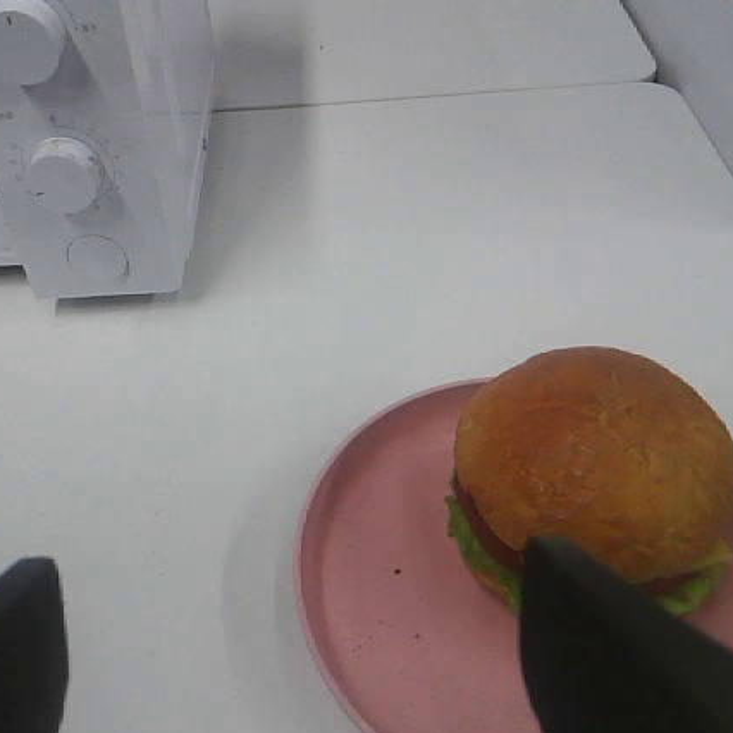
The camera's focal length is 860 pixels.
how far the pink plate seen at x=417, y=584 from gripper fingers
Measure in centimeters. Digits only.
28.4
